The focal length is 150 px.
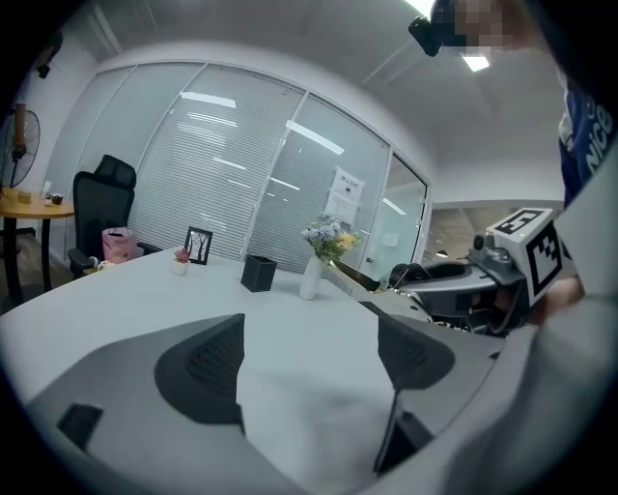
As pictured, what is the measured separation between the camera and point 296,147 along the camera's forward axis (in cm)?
107.6

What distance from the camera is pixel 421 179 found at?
1.734m

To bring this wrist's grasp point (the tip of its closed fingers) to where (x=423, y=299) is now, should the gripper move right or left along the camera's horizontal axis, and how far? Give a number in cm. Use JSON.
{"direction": "right", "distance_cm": 9.8}

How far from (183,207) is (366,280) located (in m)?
1.241

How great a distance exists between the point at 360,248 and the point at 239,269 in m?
1.131

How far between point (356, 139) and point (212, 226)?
1553mm

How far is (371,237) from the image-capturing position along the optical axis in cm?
145.0

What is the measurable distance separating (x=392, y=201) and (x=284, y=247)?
1.493 m

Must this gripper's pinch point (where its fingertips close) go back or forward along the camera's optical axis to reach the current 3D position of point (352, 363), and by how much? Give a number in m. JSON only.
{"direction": "forward", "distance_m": 0.160}

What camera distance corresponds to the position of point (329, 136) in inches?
45.78

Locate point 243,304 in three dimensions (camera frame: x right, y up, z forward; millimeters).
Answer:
(-201, -168, 395)

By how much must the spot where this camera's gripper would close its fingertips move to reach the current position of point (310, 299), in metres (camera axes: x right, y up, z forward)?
(-0.012, -0.163, 0.481)

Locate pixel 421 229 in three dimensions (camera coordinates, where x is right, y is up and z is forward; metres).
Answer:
(1.568, 0.257, 1.791)

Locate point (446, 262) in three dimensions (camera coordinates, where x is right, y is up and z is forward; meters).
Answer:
(0.170, -0.019, 0.145)

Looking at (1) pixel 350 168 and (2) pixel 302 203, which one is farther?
(1) pixel 350 168

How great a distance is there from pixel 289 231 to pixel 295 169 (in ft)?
1.677

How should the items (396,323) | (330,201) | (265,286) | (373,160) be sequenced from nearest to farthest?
(396,323)
(265,286)
(330,201)
(373,160)

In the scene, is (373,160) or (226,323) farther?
(373,160)

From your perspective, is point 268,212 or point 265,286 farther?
point 268,212

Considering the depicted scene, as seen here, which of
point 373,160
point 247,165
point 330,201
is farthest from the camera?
point 373,160

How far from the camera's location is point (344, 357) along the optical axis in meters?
0.286

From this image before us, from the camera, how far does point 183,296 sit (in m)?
0.304

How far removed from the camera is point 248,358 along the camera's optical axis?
0.700 ft

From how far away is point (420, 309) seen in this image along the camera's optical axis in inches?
4.55

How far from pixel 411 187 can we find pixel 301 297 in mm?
2194

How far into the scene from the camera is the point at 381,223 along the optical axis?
168.1 cm

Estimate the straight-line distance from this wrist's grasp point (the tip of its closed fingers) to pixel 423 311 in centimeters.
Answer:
10.0
